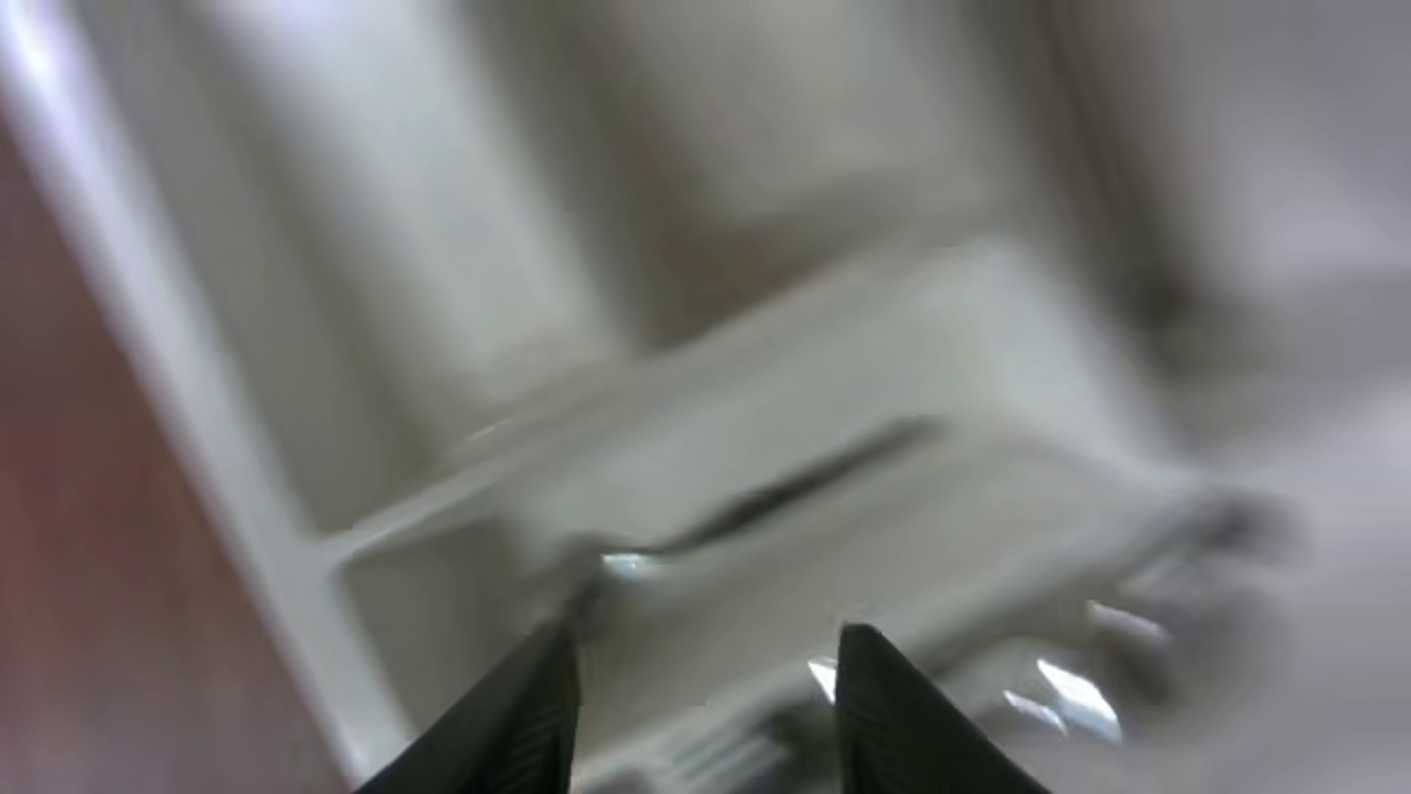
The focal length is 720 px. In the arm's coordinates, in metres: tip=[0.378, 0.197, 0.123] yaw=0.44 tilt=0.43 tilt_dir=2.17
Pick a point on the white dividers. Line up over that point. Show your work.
White dividers: pixel (662, 475)
Going straight down, the gripper lands at: (730, 503)
Offset right in the picture ~ -0.022 m
Offset up in the picture ~ 0.008 m
Picture right, in the arm's axes = (cos(yaw), sin(yaw)) = (cos(0.44), sin(0.44)) = (0.905, 0.426)
Picture up, in the arm's axes = (-sin(yaw), cos(yaw)) = (-0.426, 0.905)
Move = offset right * picture right + offset up * picture up = -0.022 * (0.905, 0.426) + 0.008 * (-0.426, 0.905) = (-0.023, -0.002) m
Target = tip + move = (0.378, 0.197) + (-0.023, -0.002) = (0.355, 0.195) m
Distance to move = sqrt((-0.023)**2 + (-0.002)**2) = 0.023 m
Lined up before moving (within 0.02 m)? 0.023 >= 0.02, so no
